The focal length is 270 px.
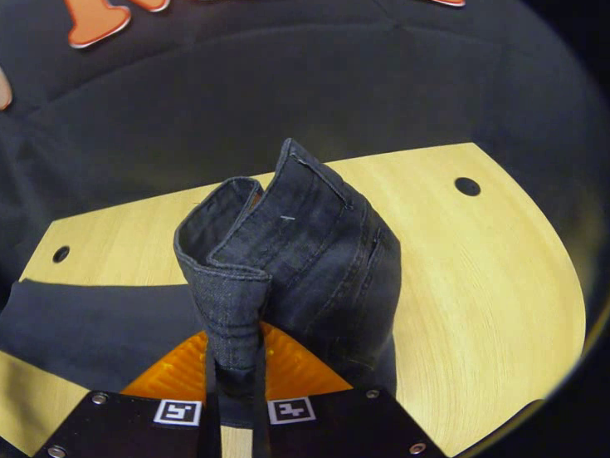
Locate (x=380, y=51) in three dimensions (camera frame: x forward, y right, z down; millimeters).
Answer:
(309, 142, -296)

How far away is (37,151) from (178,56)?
408mm

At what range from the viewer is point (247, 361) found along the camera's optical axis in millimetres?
112

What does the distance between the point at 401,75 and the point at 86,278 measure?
676mm

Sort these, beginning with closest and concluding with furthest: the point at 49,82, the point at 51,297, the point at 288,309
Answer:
1. the point at 288,309
2. the point at 49,82
3. the point at 51,297

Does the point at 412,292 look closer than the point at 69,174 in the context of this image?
Yes

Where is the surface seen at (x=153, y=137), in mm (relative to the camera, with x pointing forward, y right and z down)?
(371, -252, -181)

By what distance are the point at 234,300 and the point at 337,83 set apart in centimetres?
38.6

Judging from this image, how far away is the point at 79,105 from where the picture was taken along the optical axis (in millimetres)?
274

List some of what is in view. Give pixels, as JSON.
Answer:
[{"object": "jeans", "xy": [295, 260]}, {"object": "table", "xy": [485, 302]}]

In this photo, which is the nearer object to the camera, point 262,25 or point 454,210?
point 262,25

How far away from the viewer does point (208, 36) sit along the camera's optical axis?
0.248 metres

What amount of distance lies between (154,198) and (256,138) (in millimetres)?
273

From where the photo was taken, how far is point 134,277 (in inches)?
13.33

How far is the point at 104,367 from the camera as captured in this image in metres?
0.215

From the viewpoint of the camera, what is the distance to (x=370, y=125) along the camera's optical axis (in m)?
0.435

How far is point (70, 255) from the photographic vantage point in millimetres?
387

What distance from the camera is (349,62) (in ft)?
1.056
